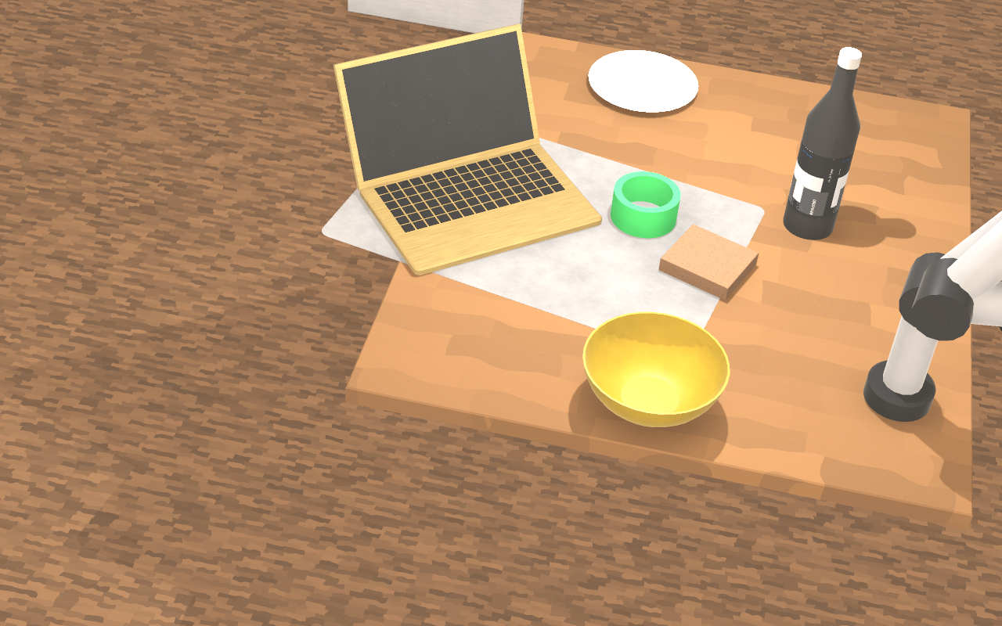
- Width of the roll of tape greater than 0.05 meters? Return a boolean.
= True
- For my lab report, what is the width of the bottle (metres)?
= 0.07
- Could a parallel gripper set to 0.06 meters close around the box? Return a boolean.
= False
